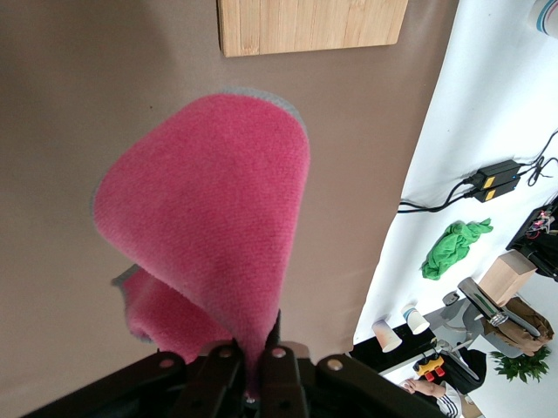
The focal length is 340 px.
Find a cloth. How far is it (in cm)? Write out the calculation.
Pixel: (450, 250)
Opposite edges: (423, 275), (475, 222)
Size in pixels = √((475 − 423)² + (275 − 222)²) = 74 px
True size ≈ 20.8 cm
Depth = focal length × true size ÷ size in pixels = 340 × 20.8 ÷ 74 = 95.6 cm
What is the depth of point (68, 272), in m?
0.488
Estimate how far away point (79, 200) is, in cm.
42.7
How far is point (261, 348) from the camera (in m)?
0.125
